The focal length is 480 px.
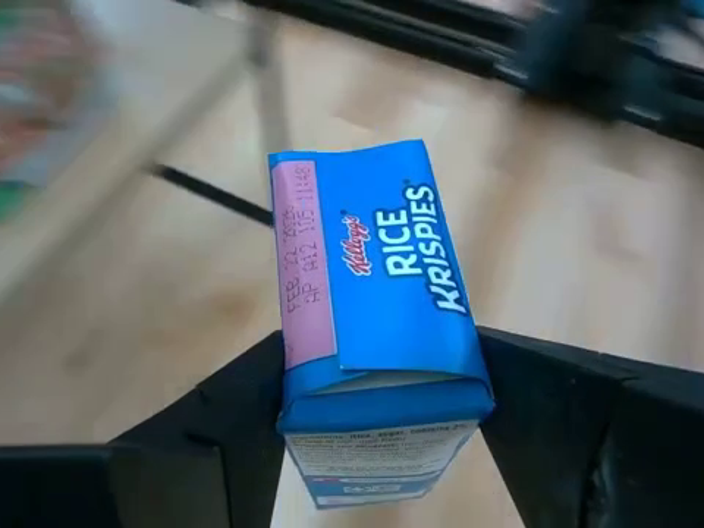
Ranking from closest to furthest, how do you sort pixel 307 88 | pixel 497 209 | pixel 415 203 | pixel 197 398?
pixel 197 398 < pixel 415 203 < pixel 497 209 < pixel 307 88

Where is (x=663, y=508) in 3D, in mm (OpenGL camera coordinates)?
(33, -26, -50)

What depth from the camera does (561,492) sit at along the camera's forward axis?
6.9 centimetres

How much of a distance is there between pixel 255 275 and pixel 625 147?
1.024 ft

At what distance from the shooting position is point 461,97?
0.419 m

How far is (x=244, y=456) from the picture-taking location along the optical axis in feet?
0.223

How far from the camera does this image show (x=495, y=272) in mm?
323

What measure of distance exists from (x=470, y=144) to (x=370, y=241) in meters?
0.311

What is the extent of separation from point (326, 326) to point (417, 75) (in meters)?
0.393

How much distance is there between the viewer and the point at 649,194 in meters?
0.365

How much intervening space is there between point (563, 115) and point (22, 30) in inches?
15.50

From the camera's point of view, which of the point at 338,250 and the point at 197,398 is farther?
the point at 338,250

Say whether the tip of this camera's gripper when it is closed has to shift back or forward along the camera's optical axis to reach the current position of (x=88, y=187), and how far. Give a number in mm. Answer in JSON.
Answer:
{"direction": "forward", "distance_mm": 54}

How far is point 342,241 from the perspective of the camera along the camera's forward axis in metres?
0.105

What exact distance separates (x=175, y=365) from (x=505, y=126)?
0.316 meters

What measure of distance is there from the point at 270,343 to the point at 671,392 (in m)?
0.066

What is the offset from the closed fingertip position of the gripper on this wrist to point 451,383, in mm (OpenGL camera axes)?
(13, -3, 19)

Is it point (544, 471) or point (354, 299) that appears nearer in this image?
point (544, 471)

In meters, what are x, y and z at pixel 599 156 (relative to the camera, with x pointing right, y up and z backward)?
(0.196, 0.086, -0.384)

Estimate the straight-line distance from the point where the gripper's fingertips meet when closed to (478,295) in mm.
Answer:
217

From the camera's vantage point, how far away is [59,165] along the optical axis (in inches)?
6.42

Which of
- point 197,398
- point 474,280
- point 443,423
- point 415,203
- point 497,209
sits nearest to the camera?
point 197,398

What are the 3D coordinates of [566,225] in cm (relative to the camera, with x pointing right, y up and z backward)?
(15.4, 2.8, -34.7)

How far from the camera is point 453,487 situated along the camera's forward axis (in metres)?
0.250

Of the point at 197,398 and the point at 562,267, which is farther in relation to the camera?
the point at 562,267

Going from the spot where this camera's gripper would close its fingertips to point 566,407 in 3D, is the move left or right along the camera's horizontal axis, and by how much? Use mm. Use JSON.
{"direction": "right", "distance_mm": 24}

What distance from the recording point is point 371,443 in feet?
0.322
